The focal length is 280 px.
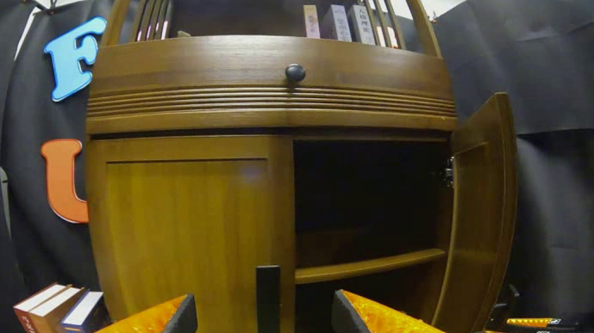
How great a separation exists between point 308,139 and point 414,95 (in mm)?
188

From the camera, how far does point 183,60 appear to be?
30.6cm

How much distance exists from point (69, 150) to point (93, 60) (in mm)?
341

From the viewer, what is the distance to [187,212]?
304 millimetres

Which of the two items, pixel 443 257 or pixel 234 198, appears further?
pixel 443 257

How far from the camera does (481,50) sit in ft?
2.690

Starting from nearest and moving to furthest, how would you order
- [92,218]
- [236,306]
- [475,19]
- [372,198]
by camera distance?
[92,218] → [236,306] → [372,198] → [475,19]

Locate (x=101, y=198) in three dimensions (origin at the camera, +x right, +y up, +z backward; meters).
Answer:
(-0.235, -0.042, -0.270)

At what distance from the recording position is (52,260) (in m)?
0.558

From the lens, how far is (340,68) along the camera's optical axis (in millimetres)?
354

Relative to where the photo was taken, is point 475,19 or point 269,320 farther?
point 475,19

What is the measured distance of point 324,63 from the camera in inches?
13.76

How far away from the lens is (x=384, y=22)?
59.8 centimetres

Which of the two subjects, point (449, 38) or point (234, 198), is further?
point (449, 38)

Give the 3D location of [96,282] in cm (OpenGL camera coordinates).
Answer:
(-61.5, -40.9, -61.5)

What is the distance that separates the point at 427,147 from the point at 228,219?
35.8 cm

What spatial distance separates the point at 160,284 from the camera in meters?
0.296

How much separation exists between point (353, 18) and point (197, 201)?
647mm

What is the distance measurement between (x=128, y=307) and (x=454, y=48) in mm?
1416

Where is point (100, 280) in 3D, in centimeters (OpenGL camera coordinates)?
(-25.9, -17.2, -26.9)

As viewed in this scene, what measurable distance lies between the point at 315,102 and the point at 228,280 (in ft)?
0.928

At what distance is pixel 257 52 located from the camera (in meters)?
0.329

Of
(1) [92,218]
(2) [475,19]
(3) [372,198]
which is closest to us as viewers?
(1) [92,218]
